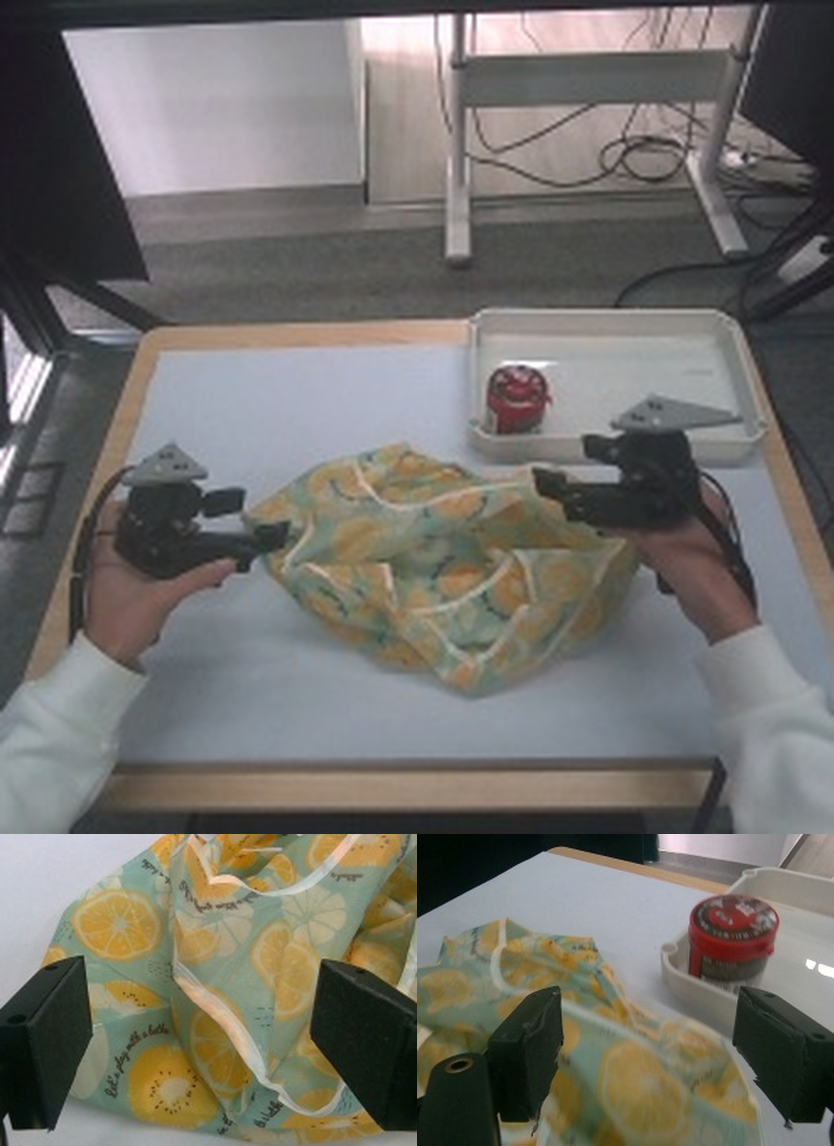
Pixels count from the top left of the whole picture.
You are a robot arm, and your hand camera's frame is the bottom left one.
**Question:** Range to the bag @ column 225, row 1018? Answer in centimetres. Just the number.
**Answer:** 15.2

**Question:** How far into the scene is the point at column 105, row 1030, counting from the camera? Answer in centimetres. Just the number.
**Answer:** 16.8

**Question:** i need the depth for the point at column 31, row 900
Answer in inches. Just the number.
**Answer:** 9.2

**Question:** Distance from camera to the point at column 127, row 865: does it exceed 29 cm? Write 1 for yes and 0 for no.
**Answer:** 0

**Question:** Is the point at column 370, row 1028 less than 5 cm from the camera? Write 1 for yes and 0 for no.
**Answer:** 0

